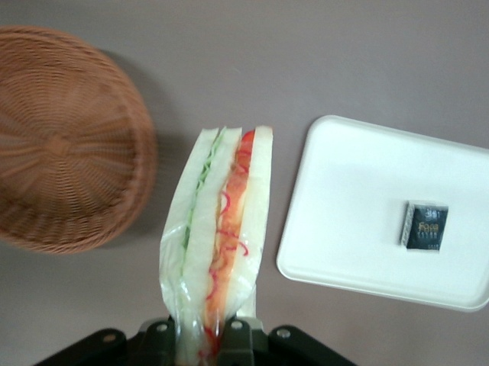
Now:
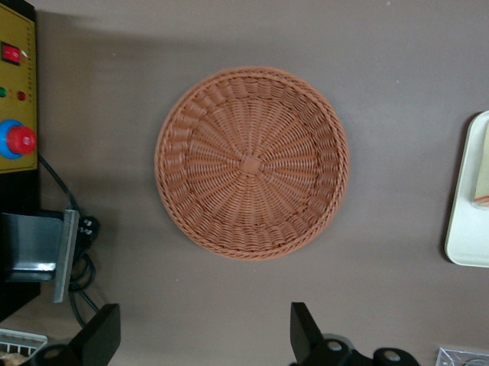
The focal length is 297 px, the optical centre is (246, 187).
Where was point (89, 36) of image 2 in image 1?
out of view
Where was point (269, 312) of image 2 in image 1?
[86, 307]
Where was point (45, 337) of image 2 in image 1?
out of view
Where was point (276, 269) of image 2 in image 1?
[94, 263]
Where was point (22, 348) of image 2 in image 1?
out of view
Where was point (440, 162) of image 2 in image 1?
[279, 166]
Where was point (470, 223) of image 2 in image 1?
[305, 235]
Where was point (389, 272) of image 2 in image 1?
hidden
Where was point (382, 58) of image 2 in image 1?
[220, 39]
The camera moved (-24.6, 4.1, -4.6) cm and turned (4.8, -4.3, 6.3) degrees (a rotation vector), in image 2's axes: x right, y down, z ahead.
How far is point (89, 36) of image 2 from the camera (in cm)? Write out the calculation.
Match in image 1: out of view, so can't triangulate
Estimated depth ≈ 48.2 cm
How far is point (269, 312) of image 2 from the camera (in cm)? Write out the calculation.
Match in image 1: (86, 307)
Lens distortion: small
With the camera's turn undone = (86, 307) rotated by (-4.8, 4.3, -6.3) degrees = (123, 348)
Disparity in x = 123 - 269 = -146 px
Pixels from centre = 123 - 246 = -123 px
Depth = (focal length * move right - pixels from centre * move ahead) / disparity = (297 * (-24.6) - (-123) * (-4.6)) / (-146) = (-7306.2 - 565.8) / (-146) = -7872 / (-146) = 53.9 cm
